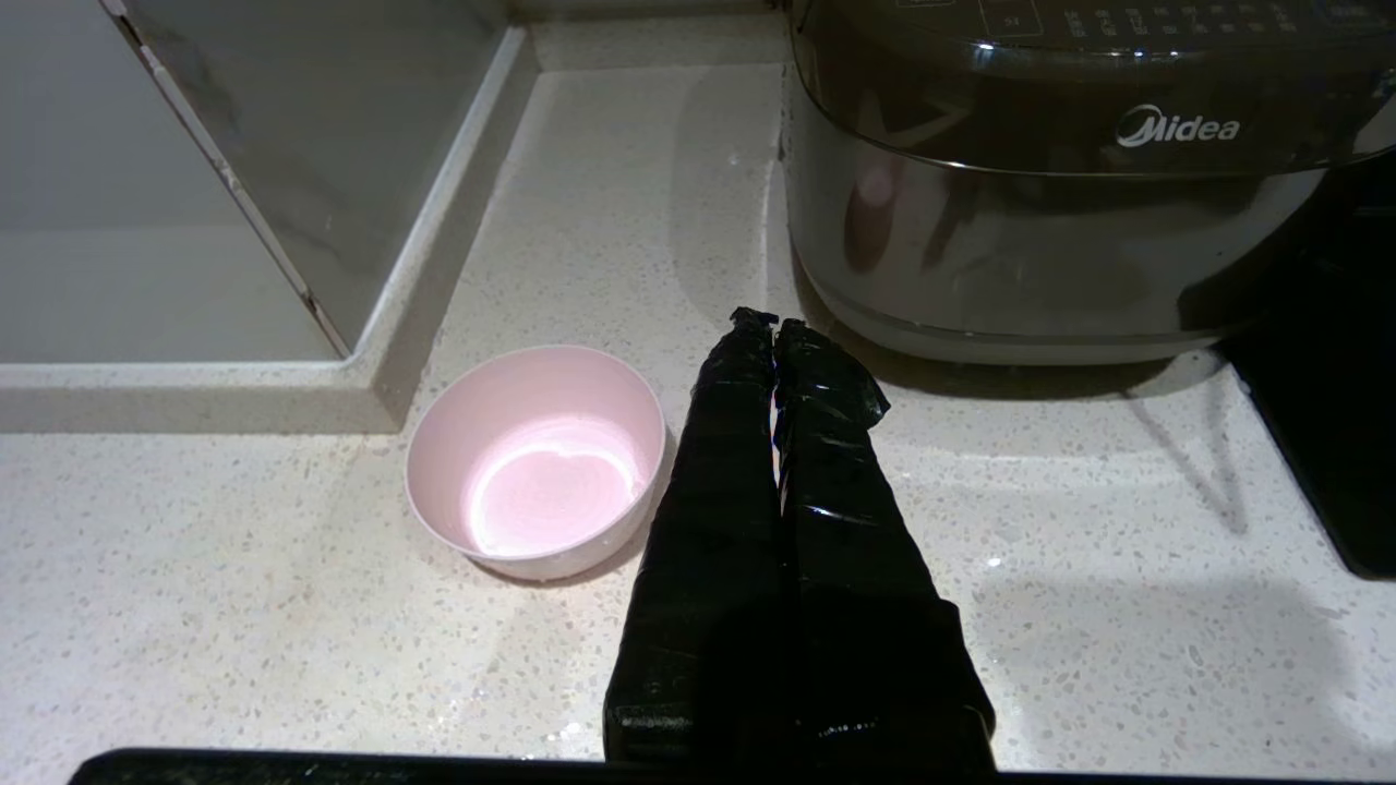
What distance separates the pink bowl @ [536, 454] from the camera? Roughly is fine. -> about 37 centimetres
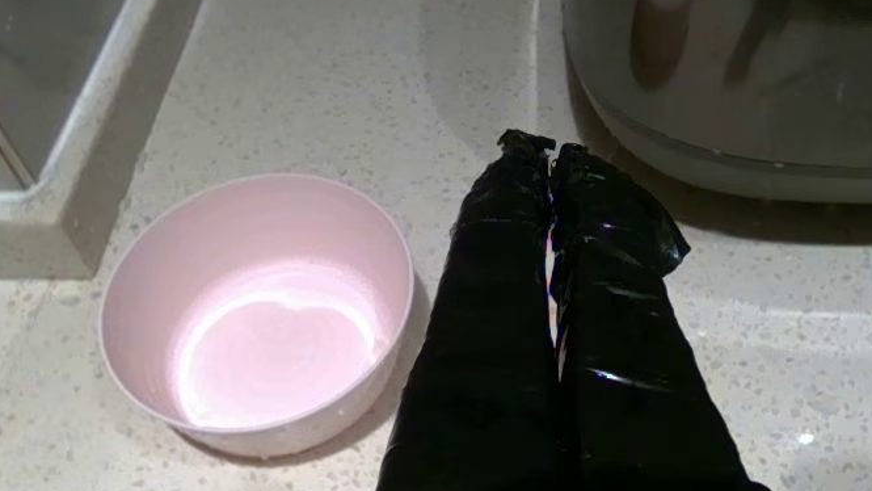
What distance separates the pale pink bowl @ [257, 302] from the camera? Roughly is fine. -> about 37 centimetres
